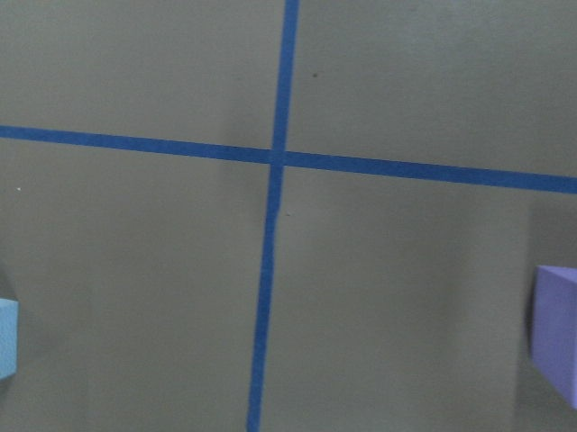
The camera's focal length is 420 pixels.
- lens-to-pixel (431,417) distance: 273 millimetres
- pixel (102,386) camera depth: 313 millimetres
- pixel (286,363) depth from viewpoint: 284 millimetres
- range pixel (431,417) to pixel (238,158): 215 millimetres
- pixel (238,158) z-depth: 284 millimetres
